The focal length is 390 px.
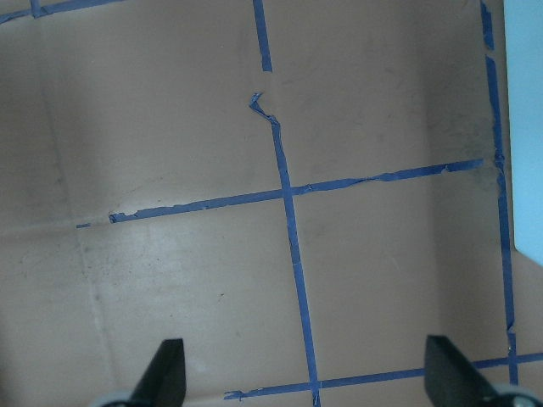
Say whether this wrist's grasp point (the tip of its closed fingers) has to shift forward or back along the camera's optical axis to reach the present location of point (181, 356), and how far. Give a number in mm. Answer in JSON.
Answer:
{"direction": "back", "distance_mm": 20}

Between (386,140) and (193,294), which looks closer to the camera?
(386,140)

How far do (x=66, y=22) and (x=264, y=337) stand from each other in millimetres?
423

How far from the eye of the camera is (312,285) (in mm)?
462

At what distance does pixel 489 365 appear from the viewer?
1.539 feet

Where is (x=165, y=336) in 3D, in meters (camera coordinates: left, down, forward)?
(0.135, 0.165, 0.478)

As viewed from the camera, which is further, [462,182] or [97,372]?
[97,372]

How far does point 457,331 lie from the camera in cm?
46.4

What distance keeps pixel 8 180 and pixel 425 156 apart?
47.9cm

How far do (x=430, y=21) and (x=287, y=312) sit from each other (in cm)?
36.1

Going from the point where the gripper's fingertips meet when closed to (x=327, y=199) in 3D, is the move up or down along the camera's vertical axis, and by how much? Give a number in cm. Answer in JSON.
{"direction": "up", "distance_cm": 6.1}

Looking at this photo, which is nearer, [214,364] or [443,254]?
[443,254]

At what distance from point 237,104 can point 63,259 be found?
27.8 cm

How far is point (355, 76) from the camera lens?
426mm

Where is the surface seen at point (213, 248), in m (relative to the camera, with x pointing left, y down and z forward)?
(0.074, 0.056, 0.460)

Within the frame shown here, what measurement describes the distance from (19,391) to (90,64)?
41.9 cm

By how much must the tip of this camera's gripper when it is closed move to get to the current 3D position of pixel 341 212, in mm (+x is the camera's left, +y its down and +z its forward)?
(-63, -47, 288)

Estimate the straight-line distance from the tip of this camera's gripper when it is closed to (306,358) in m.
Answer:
0.34

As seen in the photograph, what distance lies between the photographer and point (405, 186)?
0.44 meters

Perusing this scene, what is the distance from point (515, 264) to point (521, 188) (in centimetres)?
9.1

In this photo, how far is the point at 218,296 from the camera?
468 mm

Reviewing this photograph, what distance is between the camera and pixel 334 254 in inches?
17.94

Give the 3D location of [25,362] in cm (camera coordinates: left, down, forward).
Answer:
(31.7, 20.4, 49.0)

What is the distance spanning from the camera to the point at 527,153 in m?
0.40

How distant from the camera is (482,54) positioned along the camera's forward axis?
1.371 feet
